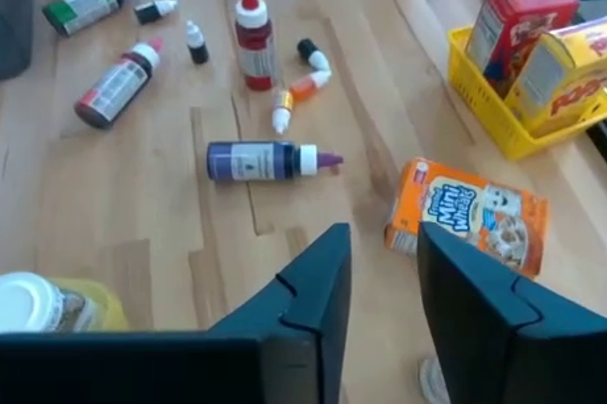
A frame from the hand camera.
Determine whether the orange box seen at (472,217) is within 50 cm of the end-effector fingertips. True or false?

true

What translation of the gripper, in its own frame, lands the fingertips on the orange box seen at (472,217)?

8.7 cm to the right, 10.2 cm down and 21.6 cm forward

